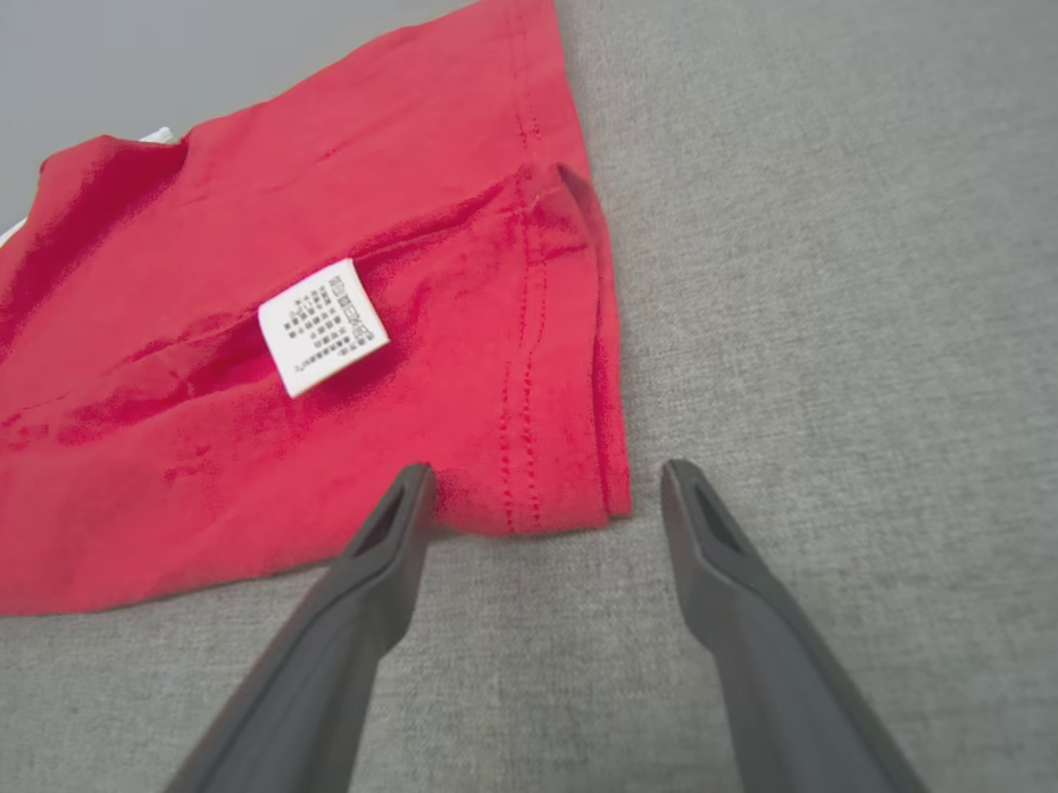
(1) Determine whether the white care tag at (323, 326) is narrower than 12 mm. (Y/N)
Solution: N
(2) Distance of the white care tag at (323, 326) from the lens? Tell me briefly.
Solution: The white care tag at (323, 326) sits about 125 mm away.
